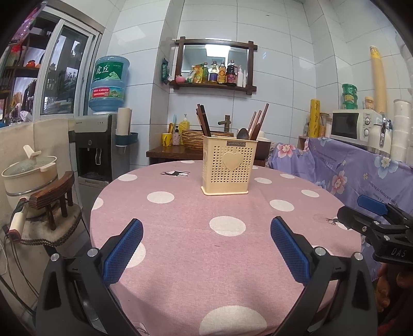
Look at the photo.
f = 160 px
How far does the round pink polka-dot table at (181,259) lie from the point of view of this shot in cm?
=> 20.3 cm.
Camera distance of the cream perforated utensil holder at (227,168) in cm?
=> 41.0 cm.
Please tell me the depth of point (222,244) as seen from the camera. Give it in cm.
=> 24.0 cm.
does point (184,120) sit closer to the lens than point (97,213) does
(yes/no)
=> No.
